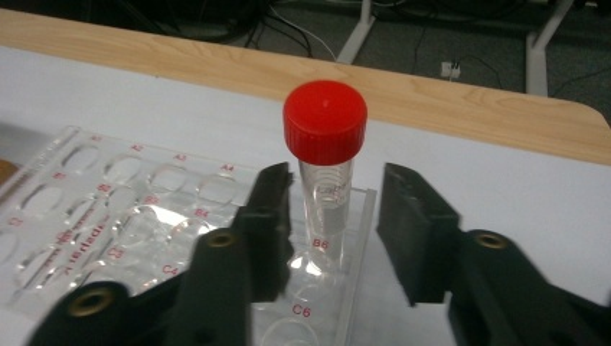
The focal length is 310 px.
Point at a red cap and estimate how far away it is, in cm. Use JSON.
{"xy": [324, 107], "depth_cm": 7.6}
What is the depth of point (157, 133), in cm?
25.5
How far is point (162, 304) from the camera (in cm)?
6.4
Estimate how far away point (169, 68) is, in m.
0.347
